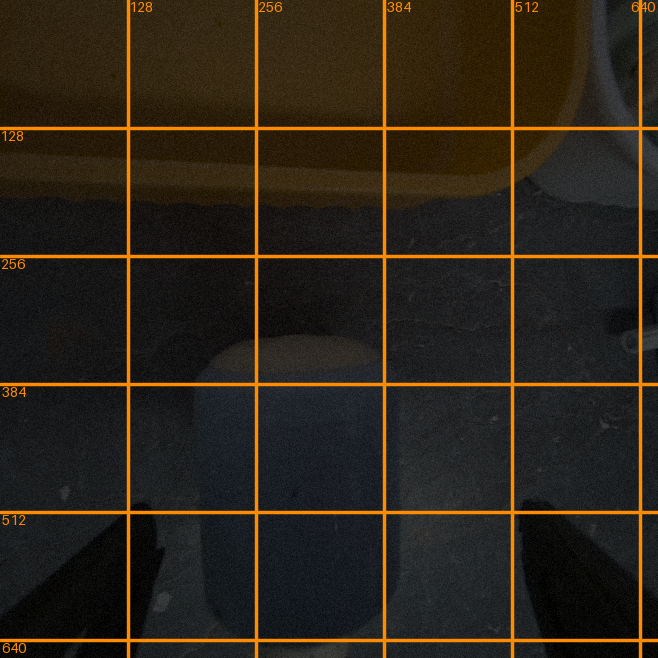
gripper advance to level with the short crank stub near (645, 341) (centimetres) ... 10.1
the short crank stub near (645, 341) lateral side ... right
